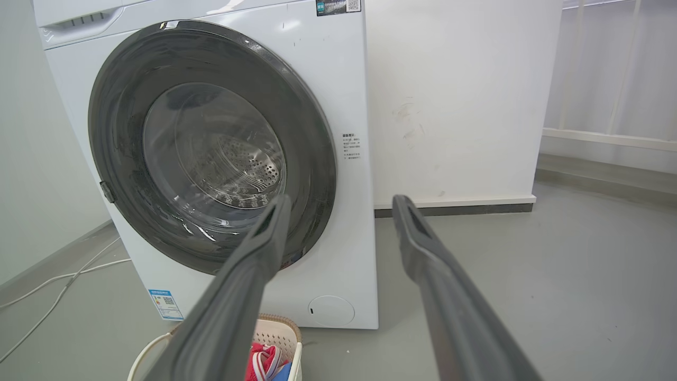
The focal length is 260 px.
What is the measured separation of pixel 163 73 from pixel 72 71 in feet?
0.694

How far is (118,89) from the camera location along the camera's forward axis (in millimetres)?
444

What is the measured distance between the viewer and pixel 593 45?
44.89 inches

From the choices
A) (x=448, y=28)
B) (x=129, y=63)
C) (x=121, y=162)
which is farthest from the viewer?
(x=448, y=28)

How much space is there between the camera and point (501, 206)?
43.90 inches

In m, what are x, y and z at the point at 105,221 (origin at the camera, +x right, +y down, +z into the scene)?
(-1.168, 0.175, 1.293)

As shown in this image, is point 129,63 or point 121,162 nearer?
point 129,63

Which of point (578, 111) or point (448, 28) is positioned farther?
point (578, 111)

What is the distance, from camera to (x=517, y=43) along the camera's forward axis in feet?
2.854

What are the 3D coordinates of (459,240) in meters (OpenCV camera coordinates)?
(0.473, 0.203, 0.998)

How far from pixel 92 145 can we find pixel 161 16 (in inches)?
11.10

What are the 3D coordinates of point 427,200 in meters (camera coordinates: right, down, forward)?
(0.398, 0.057, 1.143)

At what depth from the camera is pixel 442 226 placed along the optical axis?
1.088 m

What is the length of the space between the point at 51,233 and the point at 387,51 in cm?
155.6

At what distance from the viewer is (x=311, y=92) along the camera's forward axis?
433 mm

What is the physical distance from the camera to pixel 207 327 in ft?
0.197

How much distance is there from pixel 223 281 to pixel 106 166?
0.614 meters

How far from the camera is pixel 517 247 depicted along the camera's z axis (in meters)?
0.922

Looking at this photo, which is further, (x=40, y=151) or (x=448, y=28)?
(x=40, y=151)

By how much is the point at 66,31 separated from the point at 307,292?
698 mm

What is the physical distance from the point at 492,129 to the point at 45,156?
1816 mm

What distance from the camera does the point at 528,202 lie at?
1097 millimetres

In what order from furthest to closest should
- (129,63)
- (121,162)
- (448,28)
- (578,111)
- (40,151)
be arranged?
(578,111)
(40,151)
(448,28)
(121,162)
(129,63)
